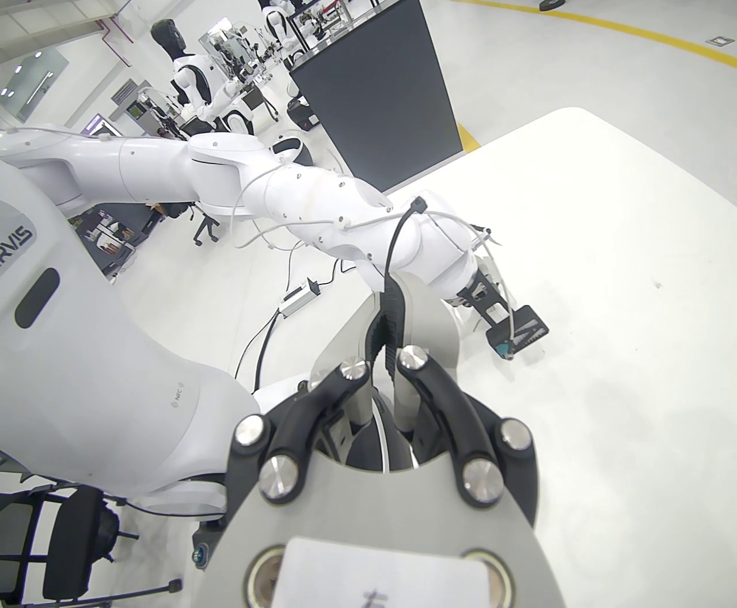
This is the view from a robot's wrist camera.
### Quick one: the spot at [591, 278] or the spot at [141, 28], which is farther out from the camera? Return JSON.
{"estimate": "spot at [141, 28]"}

### what is distance between the spot at [517, 478] and the spot at [79, 281]
Answer in centimetres. Return JSON.
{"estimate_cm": 44.7}

### Where along the depth axis is the spot at [79, 281], counting from the camera? Answer in centimetres. Return JSON.
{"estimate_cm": 29.2}

### 64 centimeters: is the spot at [105, 323] farther than that from the camera? Return JSON.
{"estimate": false}

### Distance of the spot at [517, 478] from the lens? Answer in centimetres. Return JSON.
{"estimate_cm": 6.2}

### Hey, which is nearer the camera, the spot at [138, 259] or the spot at [544, 56]? Return JSON.
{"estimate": "spot at [544, 56]"}

